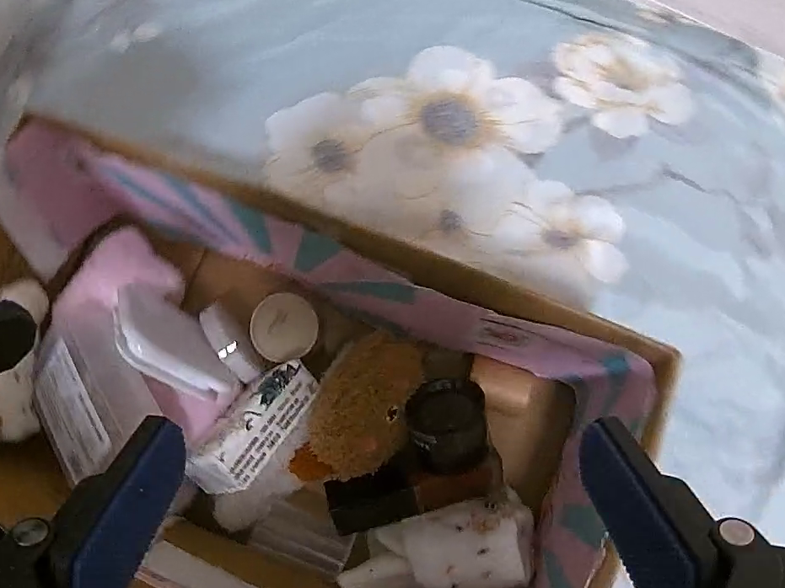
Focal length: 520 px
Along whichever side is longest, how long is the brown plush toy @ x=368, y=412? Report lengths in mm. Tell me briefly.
The real-world length of the brown plush toy @ x=368, y=412 comes to approximately 61 mm.

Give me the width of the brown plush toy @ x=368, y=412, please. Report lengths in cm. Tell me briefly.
The true width of the brown plush toy @ x=368, y=412 is 3.6 cm.

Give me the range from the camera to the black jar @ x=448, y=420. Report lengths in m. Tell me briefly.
In camera coordinates, the black jar @ x=448, y=420 has a depth of 0.189 m.

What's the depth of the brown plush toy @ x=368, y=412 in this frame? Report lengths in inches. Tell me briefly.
From the viewpoint of this photo, the brown plush toy @ x=368, y=412 is 7.4 in away.

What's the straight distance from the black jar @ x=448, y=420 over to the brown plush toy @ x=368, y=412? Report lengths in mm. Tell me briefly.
The distance separating the black jar @ x=448, y=420 and the brown plush toy @ x=368, y=412 is roughly 30 mm.

